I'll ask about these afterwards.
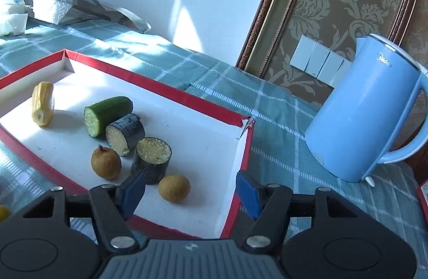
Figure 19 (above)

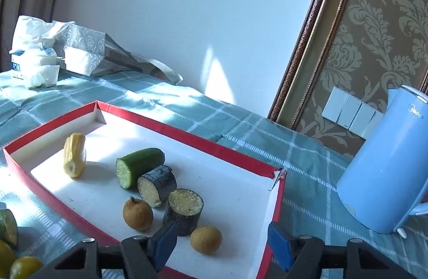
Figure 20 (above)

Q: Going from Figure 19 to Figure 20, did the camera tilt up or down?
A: up
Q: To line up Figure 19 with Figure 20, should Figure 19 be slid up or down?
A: down
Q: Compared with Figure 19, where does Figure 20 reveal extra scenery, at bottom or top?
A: top
